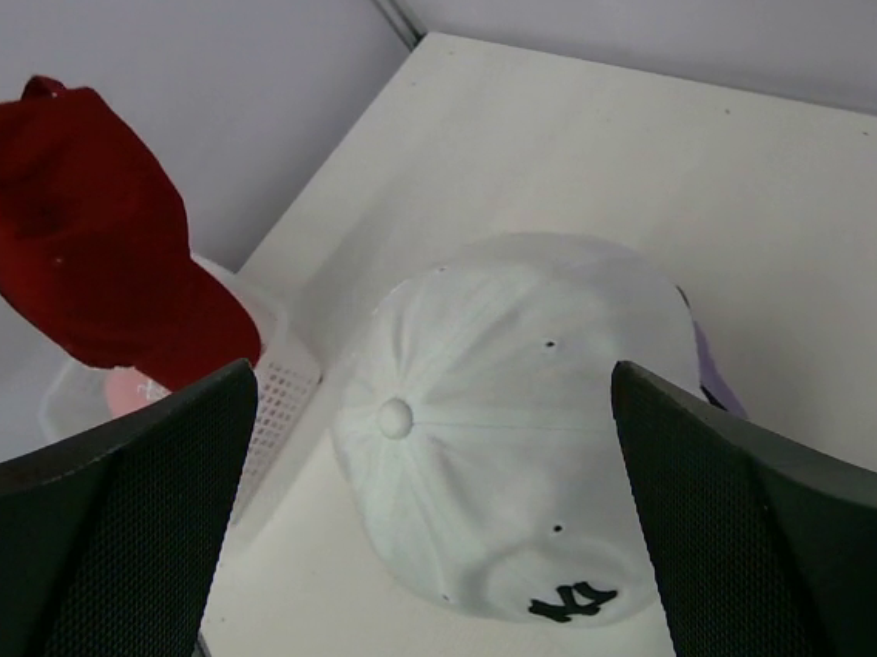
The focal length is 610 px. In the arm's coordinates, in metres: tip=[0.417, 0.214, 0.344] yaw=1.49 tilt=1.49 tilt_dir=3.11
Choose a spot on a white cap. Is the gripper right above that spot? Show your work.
White cap: at (519, 420)
Spot straight below the gripper: (584, 485)
Offset right in the image ≈ -0.017 m
Offset up in the image ≈ 0.023 m
Image right, in the arm's axes = (cos(yaw), sin(yaw)) = (cos(1.49), sin(1.49)) = (0.081, 0.997)
Image up, in the arm's axes = (-sin(yaw), cos(yaw)) = (-0.997, 0.081)
Move = offset right * image right + offset up * image up = -0.017 * (0.081, 0.997) + 0.023 * (-0.997, 0.081) = (-0.024, -0.015) m
New position = tip + move = (0.417, 0.214) + (-0.024, -0.015) = (0.393, 0.199) m
Length of the move = sqrt((-0.024)^2 + (-0.015)^2) = 0.028 m
Lined up (within 0.02 m)? 0.028 >= 0.02, so no
